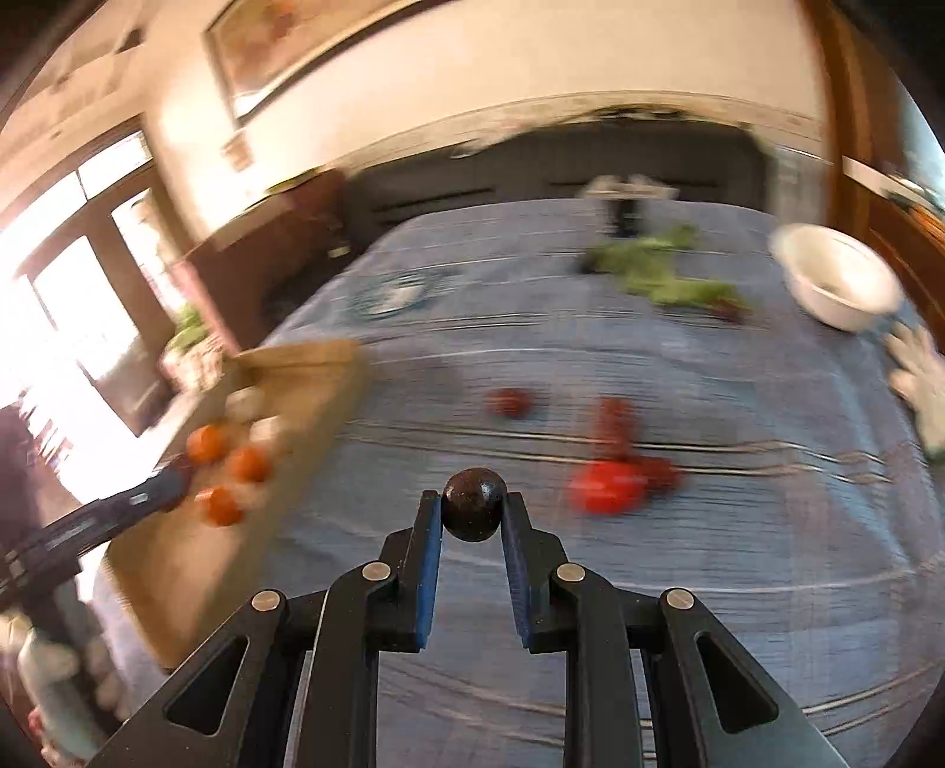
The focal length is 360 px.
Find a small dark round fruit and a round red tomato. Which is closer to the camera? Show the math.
Small dark round fruit: pixel (473, 504), depth ≈ 11.3 cm
Round red tomato: pixel (605, 485), depth ≈ 17.2 cm
Depths: 11.3 < 17.2
Answer: small dark round fruit
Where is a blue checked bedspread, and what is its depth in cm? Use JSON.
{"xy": [737, 567], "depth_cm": 13.3}
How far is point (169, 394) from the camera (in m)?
2.341
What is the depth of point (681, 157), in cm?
81.8
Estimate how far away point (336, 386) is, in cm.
26.4
